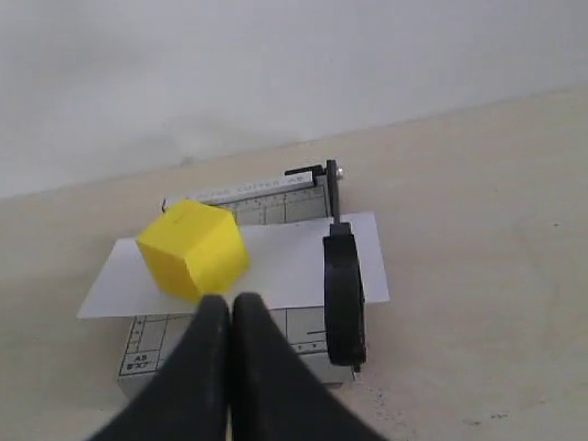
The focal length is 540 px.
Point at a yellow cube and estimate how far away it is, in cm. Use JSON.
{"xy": [194, 254], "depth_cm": 42.5}
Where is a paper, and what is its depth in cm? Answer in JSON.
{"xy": [285, 271], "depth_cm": 46.3}
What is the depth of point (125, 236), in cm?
64.4
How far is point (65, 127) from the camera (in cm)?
72.8
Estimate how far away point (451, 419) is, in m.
0.36
